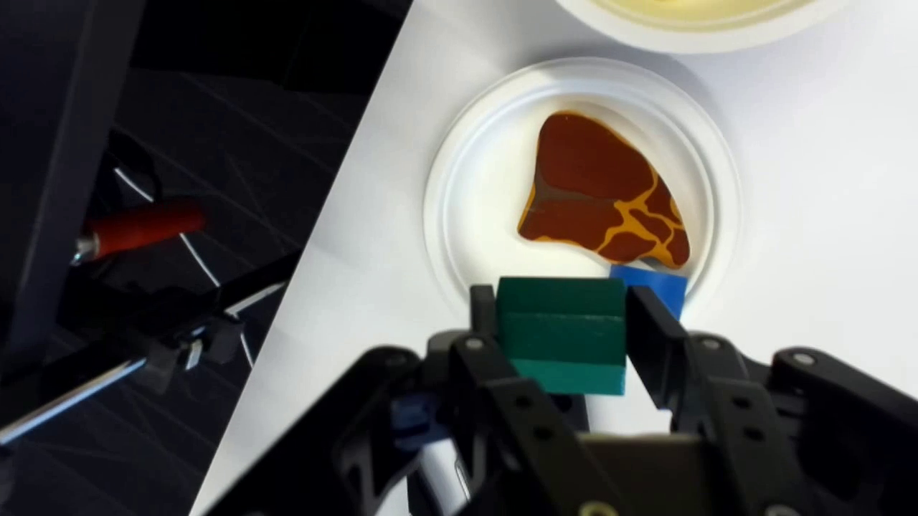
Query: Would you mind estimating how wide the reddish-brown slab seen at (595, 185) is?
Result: 6.8 centimeters
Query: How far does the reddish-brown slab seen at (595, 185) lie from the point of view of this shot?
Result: 24.5 centimeters
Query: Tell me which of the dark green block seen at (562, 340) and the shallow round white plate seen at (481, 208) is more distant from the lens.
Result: The shallow round white plate
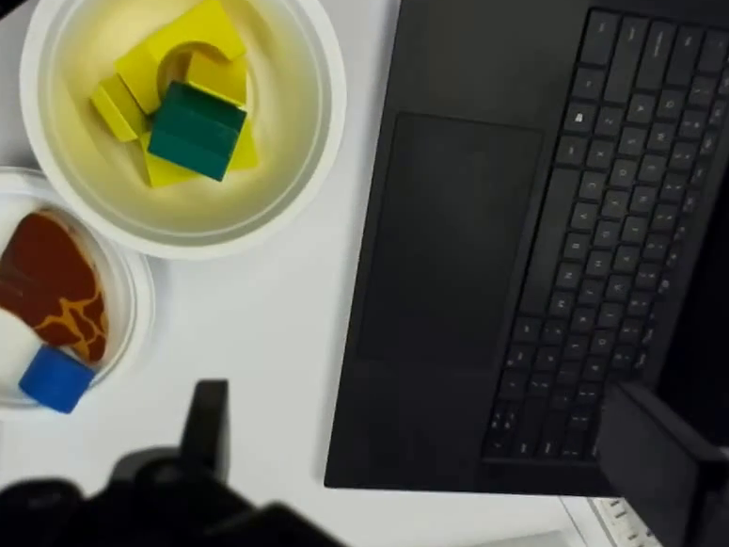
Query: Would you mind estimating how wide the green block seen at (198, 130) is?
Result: 4.2 centimeters
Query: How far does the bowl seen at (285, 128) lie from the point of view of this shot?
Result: 37.8 centimeters
